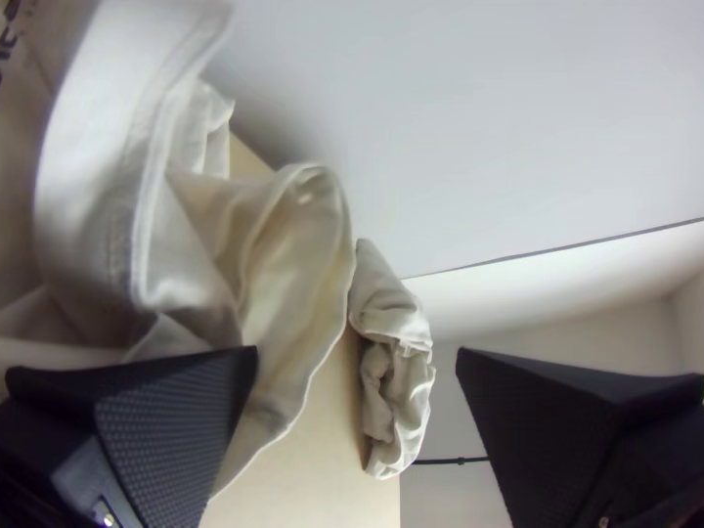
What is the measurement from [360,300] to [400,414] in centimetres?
14.4

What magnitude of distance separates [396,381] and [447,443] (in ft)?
4.578

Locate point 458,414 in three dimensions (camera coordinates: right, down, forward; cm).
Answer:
(52.4, 74.1, 149.3)

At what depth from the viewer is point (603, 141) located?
390 millimetres

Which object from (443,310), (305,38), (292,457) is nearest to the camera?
(292,457)

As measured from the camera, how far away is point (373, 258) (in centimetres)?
43.1

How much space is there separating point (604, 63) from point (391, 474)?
0.574 metres

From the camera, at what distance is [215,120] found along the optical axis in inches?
8.18

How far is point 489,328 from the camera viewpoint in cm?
147.1

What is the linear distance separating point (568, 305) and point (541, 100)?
114.6 centimetres

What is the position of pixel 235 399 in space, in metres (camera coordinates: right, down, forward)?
(-0.033, 0.037, 0.084)

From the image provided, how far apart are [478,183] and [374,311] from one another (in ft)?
0.998

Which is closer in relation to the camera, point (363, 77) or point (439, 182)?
point (363, 77)

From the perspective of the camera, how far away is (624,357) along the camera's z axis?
1226 mm

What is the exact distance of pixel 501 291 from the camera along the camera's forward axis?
1009mm

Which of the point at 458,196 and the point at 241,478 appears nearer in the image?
the point at 241,478

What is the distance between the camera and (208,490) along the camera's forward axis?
0.219 feet

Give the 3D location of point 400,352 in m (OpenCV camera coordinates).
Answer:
(0.055, 0.100, 0.371)

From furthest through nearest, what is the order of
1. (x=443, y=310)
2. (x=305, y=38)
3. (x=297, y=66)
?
(x=443, y=310)
(x=297, y=66)
(x=305, y=38)

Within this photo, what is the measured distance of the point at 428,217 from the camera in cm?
61.7

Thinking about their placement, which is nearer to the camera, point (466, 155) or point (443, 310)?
point (466, 155)

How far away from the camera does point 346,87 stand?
34.9 centimetres

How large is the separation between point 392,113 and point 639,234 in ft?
2.472
